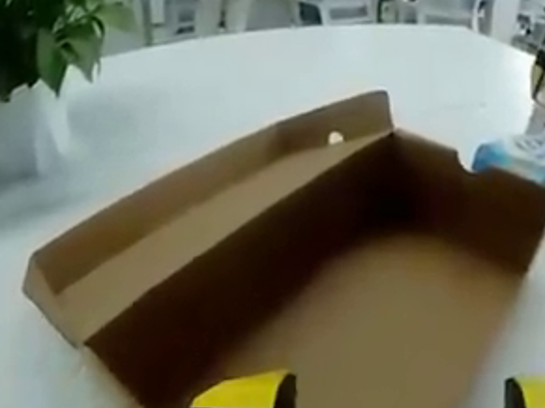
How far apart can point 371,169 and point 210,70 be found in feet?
1.784

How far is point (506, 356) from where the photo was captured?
233 millimetres

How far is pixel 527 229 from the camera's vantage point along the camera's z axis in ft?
0.871

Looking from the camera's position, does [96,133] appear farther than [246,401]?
Yes

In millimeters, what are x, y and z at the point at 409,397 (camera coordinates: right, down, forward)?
(80, 124, 220)

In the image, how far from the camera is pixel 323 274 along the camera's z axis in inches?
12.42

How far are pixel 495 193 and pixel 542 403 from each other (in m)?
0.239

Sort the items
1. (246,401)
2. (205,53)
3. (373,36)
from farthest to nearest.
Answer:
(373,36) → (205,53) → (246,401)

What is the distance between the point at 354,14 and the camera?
2766mm

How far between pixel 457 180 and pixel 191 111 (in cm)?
43.1

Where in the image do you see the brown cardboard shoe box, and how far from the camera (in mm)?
(336,274), 314 mm

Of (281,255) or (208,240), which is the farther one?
(281,255)

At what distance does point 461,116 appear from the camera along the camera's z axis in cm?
54.8

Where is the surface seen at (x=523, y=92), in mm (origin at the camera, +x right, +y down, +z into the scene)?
(478, -228, 644)

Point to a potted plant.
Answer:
(8, 30)

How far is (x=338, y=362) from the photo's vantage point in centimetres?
25.0

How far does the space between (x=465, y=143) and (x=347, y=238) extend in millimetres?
263

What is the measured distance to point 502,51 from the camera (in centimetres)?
90.5

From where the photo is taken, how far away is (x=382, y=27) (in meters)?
1.062
